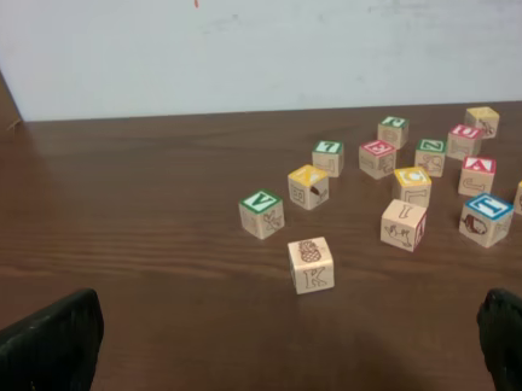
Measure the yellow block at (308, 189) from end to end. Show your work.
True size ≈ 4.6 cm
Edges: (308, 164), (308, 209)
Size in the image = 209 − 164 = 45 px
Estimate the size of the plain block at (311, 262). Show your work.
True size ≈ 4.0 cm
Edges: (308, 240), (316, 291)
Size in the image = √((316 − 308)² + (291 − 240)²) = 52 px
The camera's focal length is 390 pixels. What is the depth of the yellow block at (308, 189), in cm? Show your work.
Distance = focal length × true size ÷ size in the image = 390 × 4.6 ÷ 45 = 39.9 cm
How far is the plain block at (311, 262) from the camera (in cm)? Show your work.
Distance = focal length × true size ÷ size in the image = 390 × 4.0 ÷ 52 = 30.0 cm
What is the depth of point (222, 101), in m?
0.630
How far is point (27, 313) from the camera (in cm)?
31.2
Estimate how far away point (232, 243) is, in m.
0.365
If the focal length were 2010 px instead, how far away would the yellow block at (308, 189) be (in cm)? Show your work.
Distance = focal length × true size ÷ size in the image = 2010 × 4.6 ÷ 45 = 205.5 cm
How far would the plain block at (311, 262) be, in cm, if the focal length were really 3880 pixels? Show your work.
Distance = focal length × true size ÷ size in the image = 3880 × 4.0 ÷ 52 = 298.5 cm
